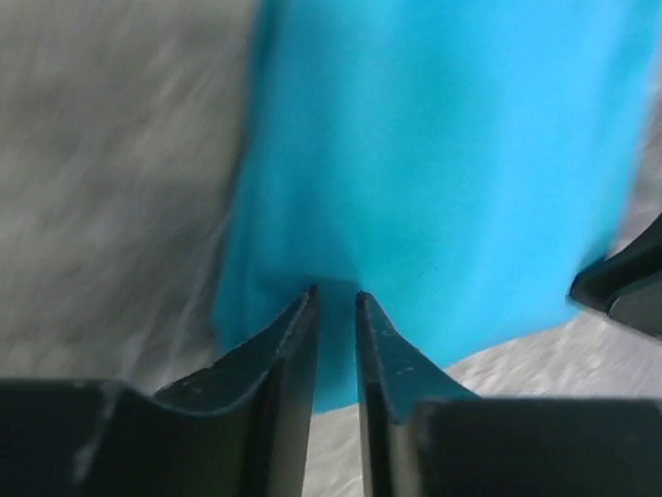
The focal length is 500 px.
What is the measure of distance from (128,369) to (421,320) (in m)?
0.11

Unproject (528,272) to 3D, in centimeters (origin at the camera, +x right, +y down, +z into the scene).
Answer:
(9.5, 1.2, 23.2)

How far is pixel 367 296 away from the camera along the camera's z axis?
0.451ft

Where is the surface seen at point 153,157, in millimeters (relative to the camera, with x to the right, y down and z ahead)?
(-47, -24, 133)

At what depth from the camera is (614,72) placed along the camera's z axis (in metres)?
0.24

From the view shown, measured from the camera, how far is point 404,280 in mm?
187

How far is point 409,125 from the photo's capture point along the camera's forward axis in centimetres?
17.3

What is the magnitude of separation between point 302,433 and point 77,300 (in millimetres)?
70

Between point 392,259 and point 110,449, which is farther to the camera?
point 392,259

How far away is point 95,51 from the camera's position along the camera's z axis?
0.383 feet

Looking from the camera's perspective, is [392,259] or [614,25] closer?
[392,259]

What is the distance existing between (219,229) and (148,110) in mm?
40

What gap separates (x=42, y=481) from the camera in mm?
31

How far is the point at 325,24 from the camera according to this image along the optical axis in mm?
146

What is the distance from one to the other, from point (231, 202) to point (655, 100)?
31.1 centimetres

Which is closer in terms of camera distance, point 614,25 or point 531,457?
point 531,457

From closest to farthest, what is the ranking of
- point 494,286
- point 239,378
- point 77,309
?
point 239,378 < point 77,309 < point 494,286

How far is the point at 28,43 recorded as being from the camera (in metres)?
0.11

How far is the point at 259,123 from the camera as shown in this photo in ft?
0.48

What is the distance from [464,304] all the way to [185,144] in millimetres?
130

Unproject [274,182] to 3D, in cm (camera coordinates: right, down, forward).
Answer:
(-1.7, -2.0, 15.2)

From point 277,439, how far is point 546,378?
327 mm

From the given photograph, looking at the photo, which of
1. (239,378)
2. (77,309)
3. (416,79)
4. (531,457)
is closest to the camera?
(531,457)
